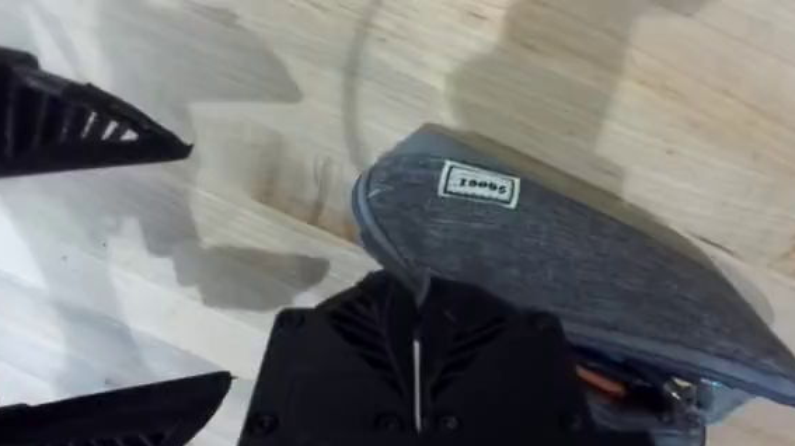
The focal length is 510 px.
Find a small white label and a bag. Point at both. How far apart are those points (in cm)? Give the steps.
Small white label: pixel (478, 185), depth ≈ 24.1 cm
Bag: pixel (590, 267), depth ≈ 22.7 cm
Difference in the image plane ≈ 6.1 cm
Depth difference = 24.1 − 22.7 = 1.4 cm
Distance = √(difference in the image plane² + depth difference²) = √(6.1² + 1.4²) = 6.3 cm
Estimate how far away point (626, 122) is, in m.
0.261
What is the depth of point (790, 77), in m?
0.241
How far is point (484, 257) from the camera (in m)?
0.223
